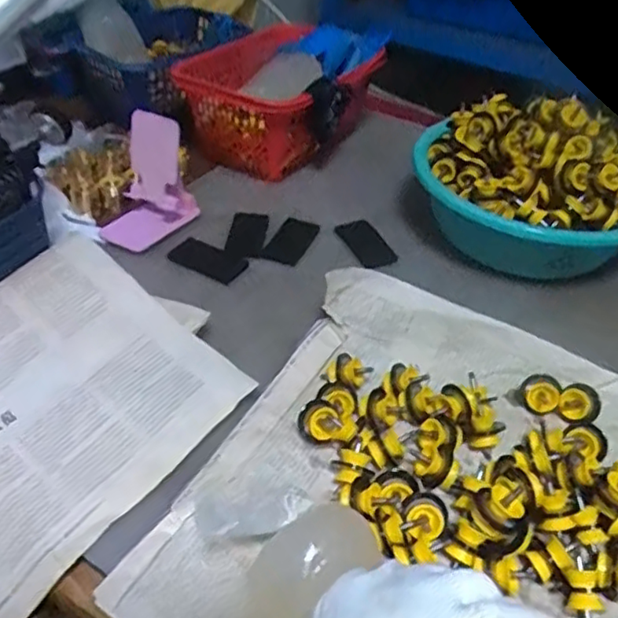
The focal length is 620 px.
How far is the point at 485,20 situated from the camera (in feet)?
4.845

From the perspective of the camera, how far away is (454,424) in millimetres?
485

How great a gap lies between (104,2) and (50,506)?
746 millimetres

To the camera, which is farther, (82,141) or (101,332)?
(82,141)

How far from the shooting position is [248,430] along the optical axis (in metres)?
0.499

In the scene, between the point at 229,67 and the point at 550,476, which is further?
the point at 229,67

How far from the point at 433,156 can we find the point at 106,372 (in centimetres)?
41.7

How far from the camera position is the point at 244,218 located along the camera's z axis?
72.4cm

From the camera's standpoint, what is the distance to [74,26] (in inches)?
34.41

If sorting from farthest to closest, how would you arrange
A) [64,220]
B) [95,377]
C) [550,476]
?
[64,220] > [95,377] > [550,476]

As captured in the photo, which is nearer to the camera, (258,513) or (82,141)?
(258,513)

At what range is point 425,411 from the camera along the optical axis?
19.78 inches

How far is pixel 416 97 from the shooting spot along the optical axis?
5.618 feet

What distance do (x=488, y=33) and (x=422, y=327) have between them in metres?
1.190

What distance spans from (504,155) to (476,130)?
0.047m

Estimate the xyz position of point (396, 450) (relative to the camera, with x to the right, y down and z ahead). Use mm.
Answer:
(67, 108, 475)

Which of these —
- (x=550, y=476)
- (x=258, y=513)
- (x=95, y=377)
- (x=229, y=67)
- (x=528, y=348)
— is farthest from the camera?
(x=229, y=67)

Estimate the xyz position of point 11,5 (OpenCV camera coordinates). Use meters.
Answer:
(-0.293, -0.299, 0.615)

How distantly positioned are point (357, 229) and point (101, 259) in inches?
11.93

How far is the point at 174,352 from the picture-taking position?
53.2 cm

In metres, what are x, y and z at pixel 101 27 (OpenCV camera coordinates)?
(-0.288, -0.392, 0.869)

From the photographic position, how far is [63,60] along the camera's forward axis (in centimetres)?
93.5

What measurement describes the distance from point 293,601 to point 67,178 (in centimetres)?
57.6
